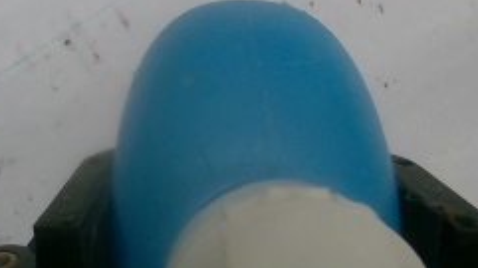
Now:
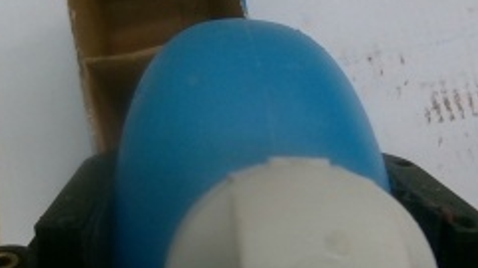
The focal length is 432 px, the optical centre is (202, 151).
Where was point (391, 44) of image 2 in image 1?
[95, 1]
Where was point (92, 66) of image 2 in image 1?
out of view
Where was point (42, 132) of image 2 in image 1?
out of view
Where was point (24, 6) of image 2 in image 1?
out of view
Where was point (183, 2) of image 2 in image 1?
out of view
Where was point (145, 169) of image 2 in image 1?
on the gripper
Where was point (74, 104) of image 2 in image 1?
out of view
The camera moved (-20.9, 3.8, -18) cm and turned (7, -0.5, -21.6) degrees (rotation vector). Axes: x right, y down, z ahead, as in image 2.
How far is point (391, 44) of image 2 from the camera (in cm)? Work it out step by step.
Match in image 1: (95, 1)
Lens distortion: small
Corrected for the turn = (95, 1) rotated by (-7, 0.5, 21.6) degrees = (154, 30)
Shift in x = 154 - 391 = -237 px
Pixels from centre = 154 - 202 = -48 px
Depth = (focal length × move right - pixels from centre × move ahead) / shift = (432 × (-20.9) - (-48) × (-18)) / (-237) = (-9028.8 - 864) / (-237) = -9892.8 / (-237) = 41.7 cm
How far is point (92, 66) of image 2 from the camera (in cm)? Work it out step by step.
Match in image 1: out of view, so can't triangulate
Estimated depth ≈ 24.6 cm
